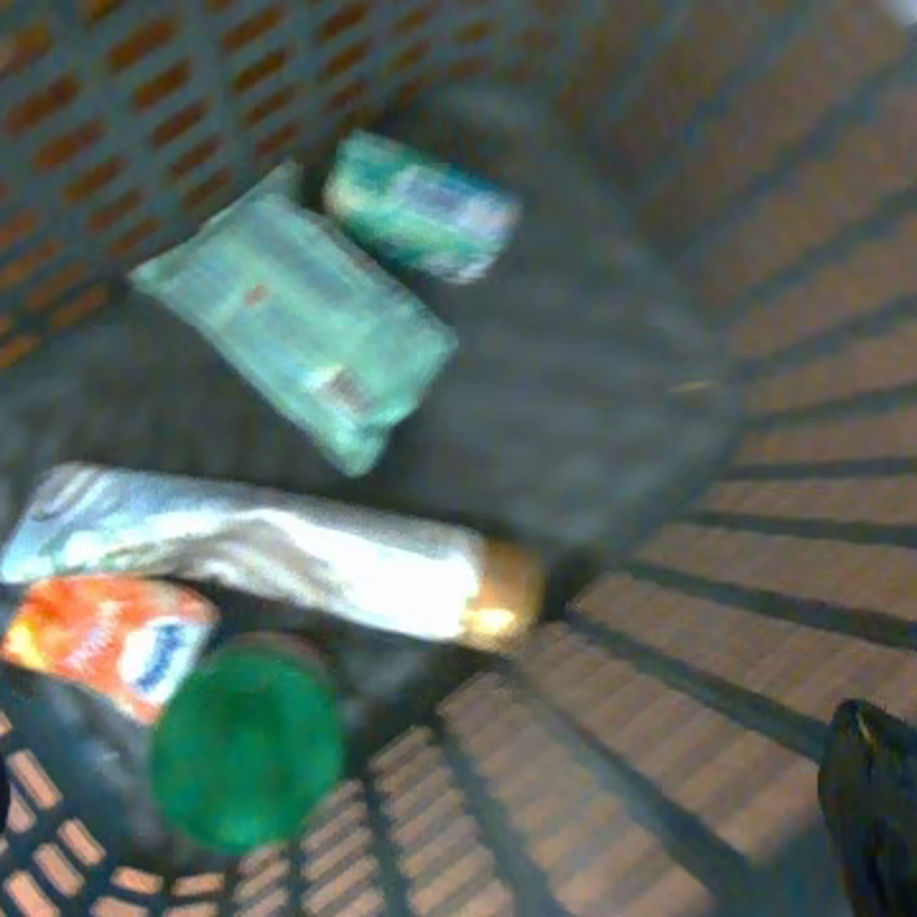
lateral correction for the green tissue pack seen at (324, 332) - 0.041 m to the left.
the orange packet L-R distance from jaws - 0.129 m to the left.
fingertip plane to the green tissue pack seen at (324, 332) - 0.267 m.
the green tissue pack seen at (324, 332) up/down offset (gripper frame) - 0.033 m down.
